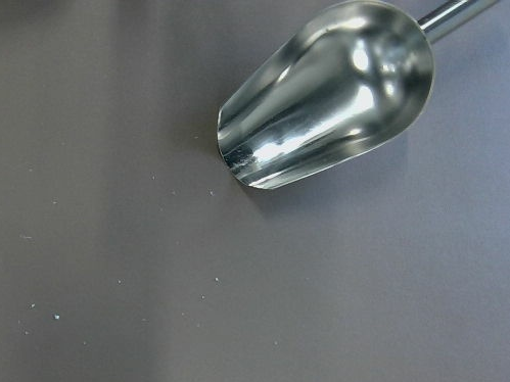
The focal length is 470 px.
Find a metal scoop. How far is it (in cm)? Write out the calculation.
Pixel: (328, 97)
Endpoints: (310, 21), (401, 131)
Size in the image = sqrt((401 - 310)**2 + (131 - 21)**2) = 143 px
Physical size ~ 9.6 cm
Distance from the camera = focal length * physical size / size in the image = 470 * 9.6 / 143 = 31.6 cm
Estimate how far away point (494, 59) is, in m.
0.354
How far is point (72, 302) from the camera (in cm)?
34.5
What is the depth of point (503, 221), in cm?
34.5
